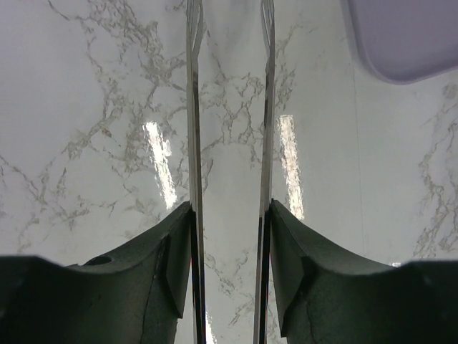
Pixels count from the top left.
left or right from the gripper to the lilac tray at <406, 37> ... Right.
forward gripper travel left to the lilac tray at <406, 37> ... 13.5 cm.
